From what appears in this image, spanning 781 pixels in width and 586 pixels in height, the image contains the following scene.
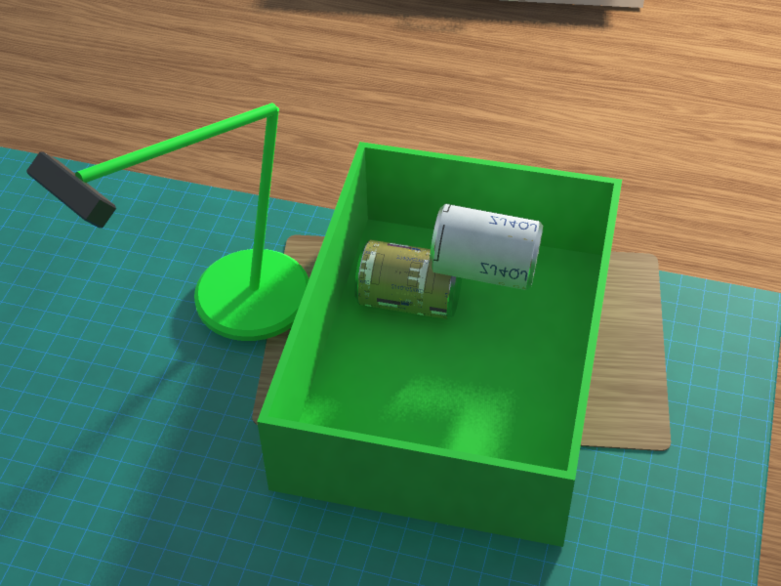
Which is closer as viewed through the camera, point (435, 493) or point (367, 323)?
point (435, 493)

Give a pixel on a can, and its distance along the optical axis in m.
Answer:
[485,246], 1.286 m

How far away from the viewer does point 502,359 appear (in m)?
1.360

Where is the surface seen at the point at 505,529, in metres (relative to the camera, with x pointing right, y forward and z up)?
(0.112, 1.212, -0.231)

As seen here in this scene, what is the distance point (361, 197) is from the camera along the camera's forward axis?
1447mm

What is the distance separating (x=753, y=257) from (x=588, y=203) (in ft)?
4.418

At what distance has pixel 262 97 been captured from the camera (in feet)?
9.864

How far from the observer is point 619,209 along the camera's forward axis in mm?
2735

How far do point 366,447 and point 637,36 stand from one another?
222.6 centimetres

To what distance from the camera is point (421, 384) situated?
4.397 ft

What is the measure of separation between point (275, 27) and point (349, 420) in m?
2.060

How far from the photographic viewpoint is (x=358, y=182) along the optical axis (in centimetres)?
141.6

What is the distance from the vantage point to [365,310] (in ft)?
4.628

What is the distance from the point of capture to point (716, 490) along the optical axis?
1252mm

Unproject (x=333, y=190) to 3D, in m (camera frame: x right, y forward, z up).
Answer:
(-0.128, 2.789, 0.229)

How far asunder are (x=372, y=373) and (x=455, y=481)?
219 mm

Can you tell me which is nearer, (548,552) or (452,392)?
(548,552)

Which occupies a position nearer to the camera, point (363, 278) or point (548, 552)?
point (548, 552)
